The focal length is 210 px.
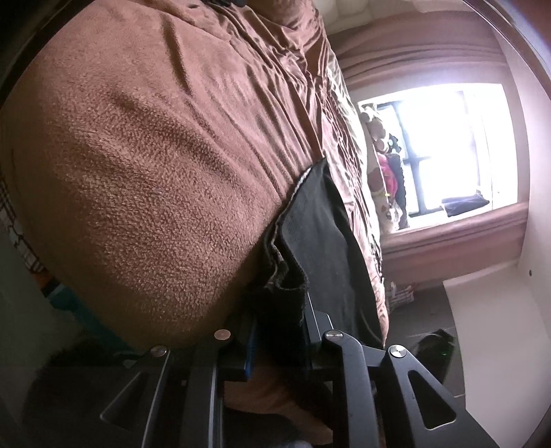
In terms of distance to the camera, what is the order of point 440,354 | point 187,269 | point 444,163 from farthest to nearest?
point 444,163, point 440,354, point 187,269

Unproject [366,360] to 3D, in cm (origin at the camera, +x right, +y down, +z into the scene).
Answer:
(3.5, 4.7, 6.7)

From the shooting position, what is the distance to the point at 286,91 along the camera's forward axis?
0.338 m

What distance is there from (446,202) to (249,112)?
2.558 m

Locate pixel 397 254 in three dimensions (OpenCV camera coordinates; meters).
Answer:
(1.149, 0.159, 1.766)

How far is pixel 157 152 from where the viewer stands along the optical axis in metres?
0.078

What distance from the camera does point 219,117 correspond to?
0.129m

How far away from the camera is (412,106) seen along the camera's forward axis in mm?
1724

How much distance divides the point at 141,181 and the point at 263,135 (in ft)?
0.515

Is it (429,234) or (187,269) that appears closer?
(187,269)

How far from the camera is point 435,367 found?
4.25 inches

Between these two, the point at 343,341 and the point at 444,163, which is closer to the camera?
the point at 343,341

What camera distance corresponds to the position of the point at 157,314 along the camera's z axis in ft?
0.234

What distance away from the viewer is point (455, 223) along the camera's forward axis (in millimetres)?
1408

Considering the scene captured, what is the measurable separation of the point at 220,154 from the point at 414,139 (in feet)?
8.956

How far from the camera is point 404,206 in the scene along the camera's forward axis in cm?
179.2

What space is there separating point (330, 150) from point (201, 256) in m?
0.512
